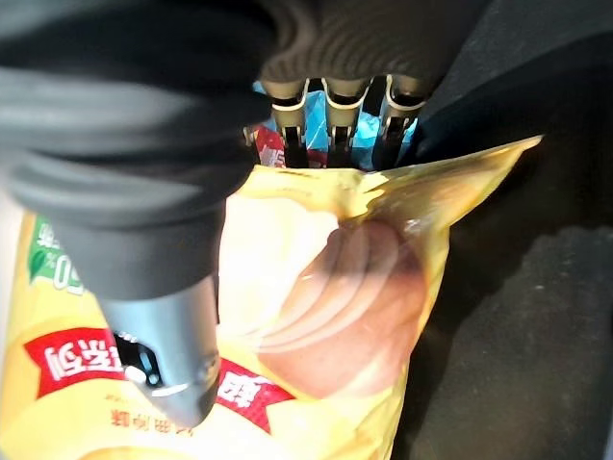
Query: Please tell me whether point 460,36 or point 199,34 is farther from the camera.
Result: Point 460,36
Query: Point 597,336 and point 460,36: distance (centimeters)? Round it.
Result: Approximately 8 centimetres
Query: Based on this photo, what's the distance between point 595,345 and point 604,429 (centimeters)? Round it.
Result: Approximately 2 centimetres
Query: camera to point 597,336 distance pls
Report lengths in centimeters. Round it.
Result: Approximately 8 centimetres
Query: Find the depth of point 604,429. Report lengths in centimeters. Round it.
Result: Approximately 7 centimetres
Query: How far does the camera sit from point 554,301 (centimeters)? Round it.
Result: Approximately 8 centimetres
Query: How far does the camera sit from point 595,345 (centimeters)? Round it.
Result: Approximately 8 centimetres
